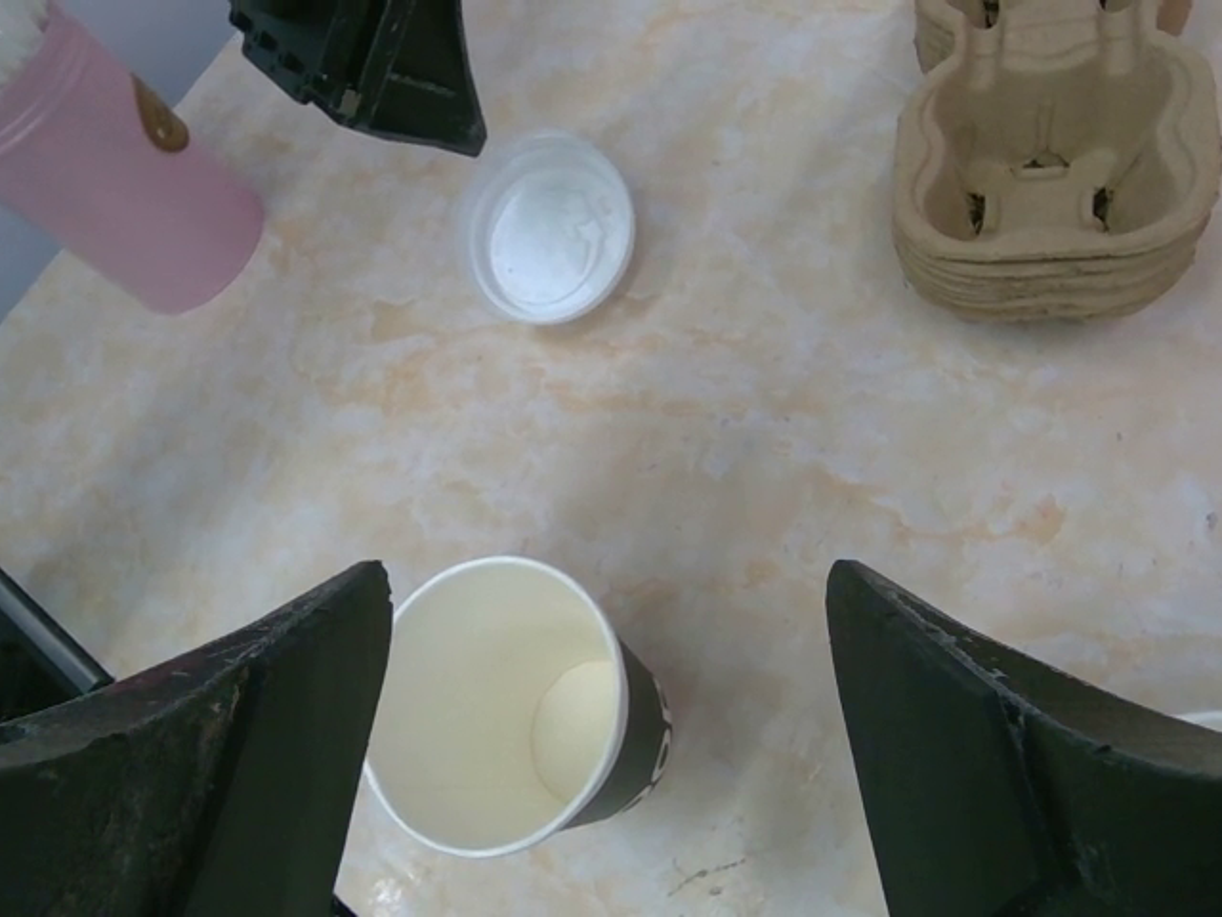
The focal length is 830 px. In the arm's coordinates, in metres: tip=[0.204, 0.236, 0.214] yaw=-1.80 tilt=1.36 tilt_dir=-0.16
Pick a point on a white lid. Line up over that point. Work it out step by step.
White lid: pixel (548, 211)
Spot straight below the gripper: (781, 744)
Offset right in the picture: about -0.090 m
Offset up in the picture: about 0.260 m
Picture right, in the arm's axes = (cos(yaw), sin(yaw)) = (cos(-1.80), sin(-1.80)) = (-0.227, -0.974)
Picture up, in the arm's axes = (-sin(yaw), cos(yaw)) = (0.974, -0.227)
Move = offset right * picture right + offset up * picture up = -0.090 * (-0.227, -0.974) + 0.260 * (0.974, -0.227) = (0.274, 0.029) m
Target = tip + move = (0.204, 0.236) + (0.274, 0.029) = (0.478, 0.265) m
Length of the move = sqrt(0.274^2 + 0.029^2) = 0.276 m
Lined up already (within 0.02 m)? 0.276 >= 0.02, so no
